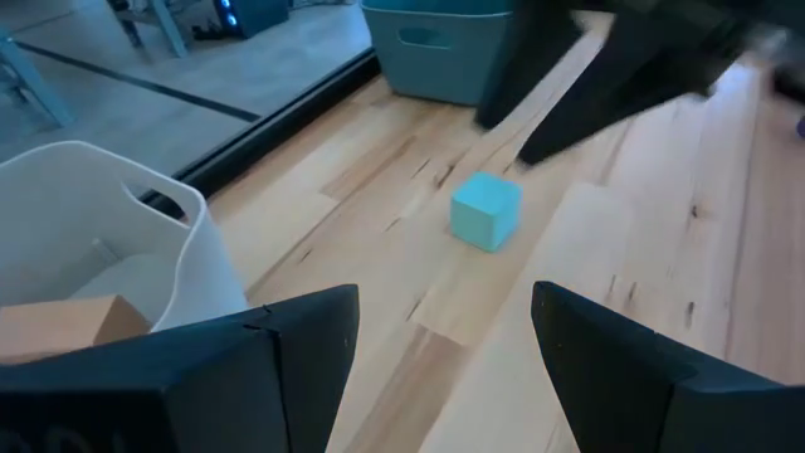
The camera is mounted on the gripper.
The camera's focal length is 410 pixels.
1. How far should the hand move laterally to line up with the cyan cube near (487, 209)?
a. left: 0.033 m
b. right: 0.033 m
b
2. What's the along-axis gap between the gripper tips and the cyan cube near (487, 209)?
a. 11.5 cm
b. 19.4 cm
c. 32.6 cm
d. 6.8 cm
a
